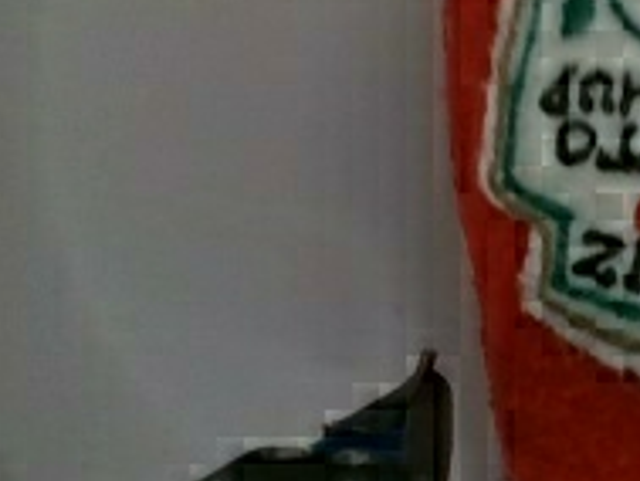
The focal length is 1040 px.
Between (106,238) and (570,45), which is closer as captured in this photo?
(570,45)

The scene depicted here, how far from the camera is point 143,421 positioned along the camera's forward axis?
0.199m

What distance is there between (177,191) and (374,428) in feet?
0.255

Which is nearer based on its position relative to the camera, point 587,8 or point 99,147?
point 587,8

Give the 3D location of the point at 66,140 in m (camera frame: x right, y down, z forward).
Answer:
(-0.045, -0.018, 0.197)

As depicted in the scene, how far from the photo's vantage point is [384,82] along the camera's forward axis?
0.620ft

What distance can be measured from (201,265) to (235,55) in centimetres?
3.9

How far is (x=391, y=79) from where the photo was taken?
189 mm

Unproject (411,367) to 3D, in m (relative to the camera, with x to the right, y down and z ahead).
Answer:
(0.017, 0.023, 0.192)

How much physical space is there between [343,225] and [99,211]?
0.044 m

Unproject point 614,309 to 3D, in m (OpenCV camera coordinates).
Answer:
(0.042, 0.010, 0.146)

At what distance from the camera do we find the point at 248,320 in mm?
196

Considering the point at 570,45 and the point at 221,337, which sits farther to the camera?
the point at 221,337

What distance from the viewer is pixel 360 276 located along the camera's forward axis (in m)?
0.192

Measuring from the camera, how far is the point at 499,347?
15.5 cm

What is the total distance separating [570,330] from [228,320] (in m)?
0.071

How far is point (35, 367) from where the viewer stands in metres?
0.201

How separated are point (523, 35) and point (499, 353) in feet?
0.156

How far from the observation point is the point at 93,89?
0.196 meters

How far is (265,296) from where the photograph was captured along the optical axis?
0.195 meters
